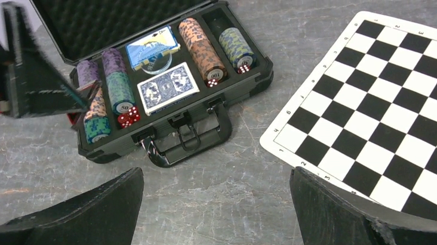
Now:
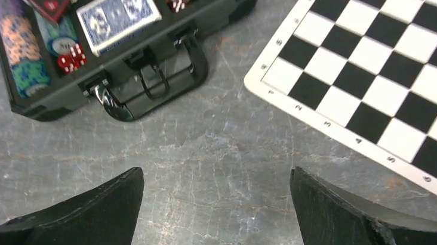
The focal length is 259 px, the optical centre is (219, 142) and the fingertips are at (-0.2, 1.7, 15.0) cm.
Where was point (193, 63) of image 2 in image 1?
[220, 125]
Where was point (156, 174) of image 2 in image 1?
[183, 212]
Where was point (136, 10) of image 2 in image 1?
[181, 85]
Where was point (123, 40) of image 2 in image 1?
[169, 105]
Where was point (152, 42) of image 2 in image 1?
[191, 107]
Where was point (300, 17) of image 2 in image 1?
[305, 94]
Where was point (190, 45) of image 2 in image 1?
[218, 111]
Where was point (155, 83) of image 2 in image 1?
[189, 138]
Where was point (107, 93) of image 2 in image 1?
[152, 143]
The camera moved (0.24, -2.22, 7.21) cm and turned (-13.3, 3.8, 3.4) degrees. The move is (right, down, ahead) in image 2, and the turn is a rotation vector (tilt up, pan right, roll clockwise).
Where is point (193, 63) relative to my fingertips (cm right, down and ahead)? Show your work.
Match in image 1: (220, 125)
Lens distortion: small
Corrected for the turn = (220, 125) rotated by (13.3, -3.8, -3.4) degrees = (199, 63)
Parallax in x = 199 - 193 = 6 px, too small to triangulate
Depth by eye ≈ 30.8 cm
Right of the camera = (x - centre x) · depth / focal length = (193 - 219) · 30.8 / 259 = -3.1 cm
Down from the camera = (y - centre y) · depth / focal length = (63 - 142) · 30.8 / 259 = -9.4 cm
From the fingertips = (right, down, depth) - fingertips = (-3.1, -9.4, 30.8) - (-0.2, 1.7, 15.0) = (-2.9, -11.1, 15.8) cm
Between the fingers? no
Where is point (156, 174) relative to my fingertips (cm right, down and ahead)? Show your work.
Match in image 1: (183, 212)
Lens distortion: small
Corrected for the turn = (183, 212) rotated by (13.3, -3.8, -3.4) degrees = (169, 153)
Parallax in y = 153 - 174 = -21 px
Pixels from centre = 153 - 142 = 11 px
Depth = (focal length · move down - pixels from centre · move ahead) / parallax = (259 · (-2.22) - 11 · 7.21) / (-21) = (-574.98 - 79.31) / (-21) = -654.29 / (-21) = 31.2 cm
Right of the camera = (x - centre x) · depth / focal length = (156 - 219) · 31.2 / 259 = -7.6 cm
Down from the camera = (y - centre y) · depth / focal length = (174 - 142) · 31.2 / 259 = 3.9 cm
From the fingertips = (right, down, depth) - fingertips = (-7.6, 3.9, 31.2) - (-0.2, 1.7, 15.0) = (-7.4, 2.2, 16.2) cm
Between the fingers? no
